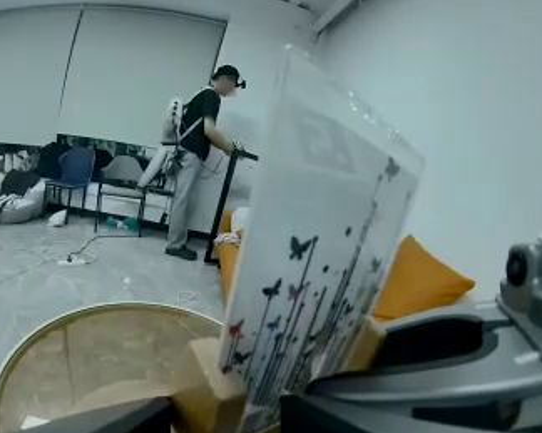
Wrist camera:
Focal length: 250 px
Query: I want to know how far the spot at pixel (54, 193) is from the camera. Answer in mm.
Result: About 2213 millimeters.
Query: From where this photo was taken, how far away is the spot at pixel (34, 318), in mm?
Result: That's 793 millimeters.
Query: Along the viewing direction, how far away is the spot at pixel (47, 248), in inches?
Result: Somewhere near 57.1 inches.
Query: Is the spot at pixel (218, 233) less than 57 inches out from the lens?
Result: no
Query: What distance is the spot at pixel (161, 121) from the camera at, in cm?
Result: Roughly 260.4 centimeters from the viewpoint.
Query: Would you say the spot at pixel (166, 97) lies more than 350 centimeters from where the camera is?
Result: no
